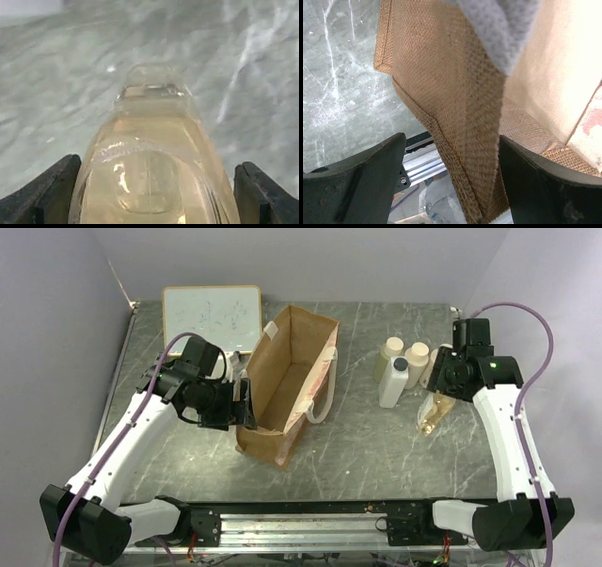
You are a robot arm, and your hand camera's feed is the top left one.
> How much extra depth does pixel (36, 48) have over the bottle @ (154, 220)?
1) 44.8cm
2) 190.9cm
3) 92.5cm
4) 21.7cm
4
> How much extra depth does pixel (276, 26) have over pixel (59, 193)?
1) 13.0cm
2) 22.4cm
2
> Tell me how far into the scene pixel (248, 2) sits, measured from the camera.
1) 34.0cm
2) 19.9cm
1
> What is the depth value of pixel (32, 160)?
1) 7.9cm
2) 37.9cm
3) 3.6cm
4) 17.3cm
2
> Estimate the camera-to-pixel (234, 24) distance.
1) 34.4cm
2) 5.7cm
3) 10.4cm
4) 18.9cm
1
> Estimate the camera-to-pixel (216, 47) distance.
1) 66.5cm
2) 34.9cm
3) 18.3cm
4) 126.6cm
2
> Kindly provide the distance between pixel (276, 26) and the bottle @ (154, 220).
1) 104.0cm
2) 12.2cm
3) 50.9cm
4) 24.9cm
4
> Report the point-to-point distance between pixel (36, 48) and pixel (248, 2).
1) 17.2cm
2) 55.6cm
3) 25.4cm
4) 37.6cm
1
